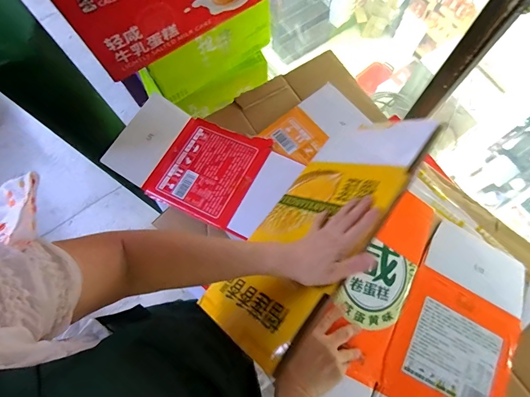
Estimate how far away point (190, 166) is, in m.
0.650
